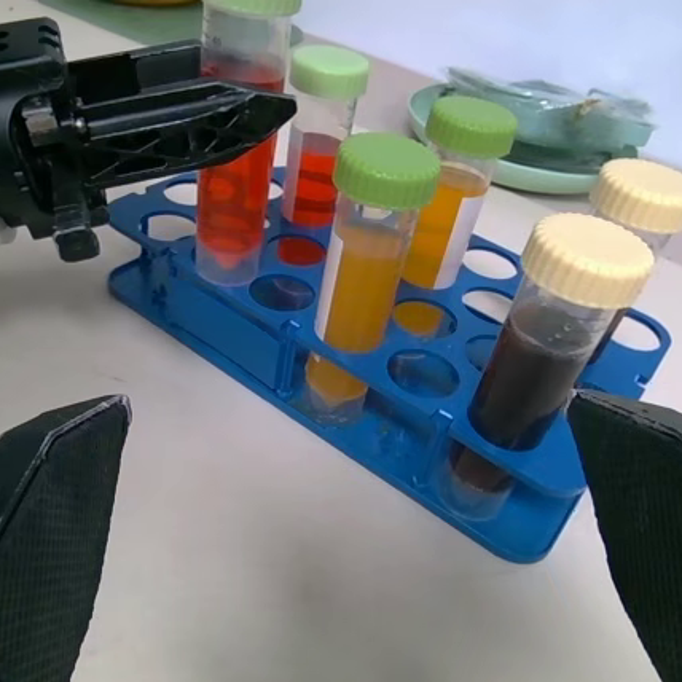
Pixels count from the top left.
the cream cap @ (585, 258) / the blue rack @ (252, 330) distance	6 inches.
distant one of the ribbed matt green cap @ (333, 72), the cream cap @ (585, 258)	The ribbed matt green cap.
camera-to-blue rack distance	11 inches.
